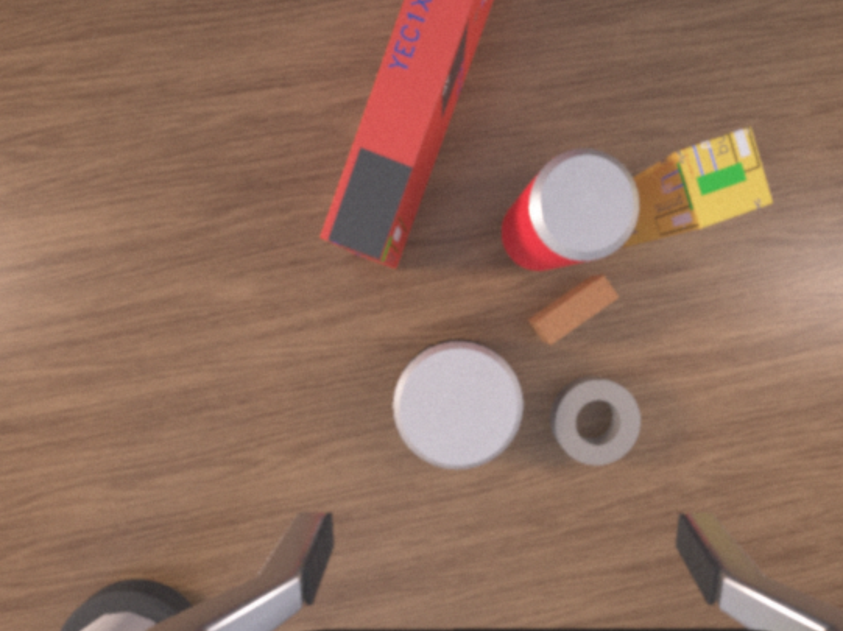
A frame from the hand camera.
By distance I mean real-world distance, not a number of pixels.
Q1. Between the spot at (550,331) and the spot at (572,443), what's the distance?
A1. Roughly 0.082 metres

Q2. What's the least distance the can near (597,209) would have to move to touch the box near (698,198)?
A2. Roughly 0.027 metres

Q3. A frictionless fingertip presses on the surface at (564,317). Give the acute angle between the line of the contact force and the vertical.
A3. Roughly 1°

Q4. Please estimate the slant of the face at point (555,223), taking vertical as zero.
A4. Roughly 89°

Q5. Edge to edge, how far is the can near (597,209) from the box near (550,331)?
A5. Roughly 0.019 metres

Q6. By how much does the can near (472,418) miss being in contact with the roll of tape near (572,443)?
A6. Roughly 0.026 metres

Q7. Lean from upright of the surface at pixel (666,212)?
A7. Roughly 0°

